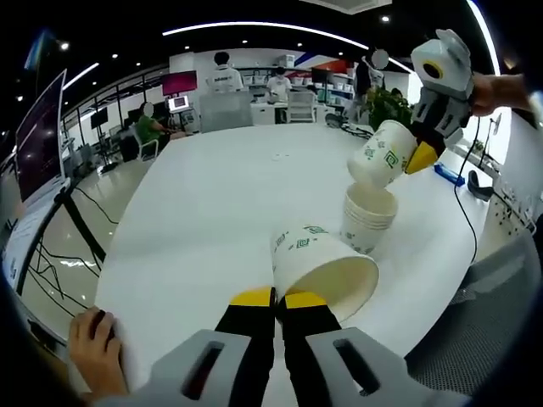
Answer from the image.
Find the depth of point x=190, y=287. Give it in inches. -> 8.6 inches.
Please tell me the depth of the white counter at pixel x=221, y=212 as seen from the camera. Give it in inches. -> 14.2 inches.
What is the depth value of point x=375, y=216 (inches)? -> 7.6 inches.
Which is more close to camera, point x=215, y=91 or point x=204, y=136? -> Point x=204, y=136.
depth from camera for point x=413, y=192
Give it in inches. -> 16.5 inches.
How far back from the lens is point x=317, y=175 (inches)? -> 19.3 inches.
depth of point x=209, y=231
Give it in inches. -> 12.4 inches.
